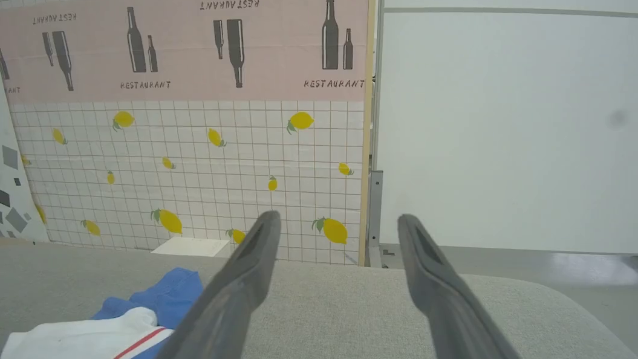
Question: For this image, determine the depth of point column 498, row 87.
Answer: approximately 37.5 inches

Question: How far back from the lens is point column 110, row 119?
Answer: approximately 39.3 inches

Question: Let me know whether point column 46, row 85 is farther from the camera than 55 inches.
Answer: no

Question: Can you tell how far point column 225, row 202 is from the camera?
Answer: approximately 39.9 inches

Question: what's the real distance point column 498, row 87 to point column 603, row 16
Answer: approximately 14.2 inches

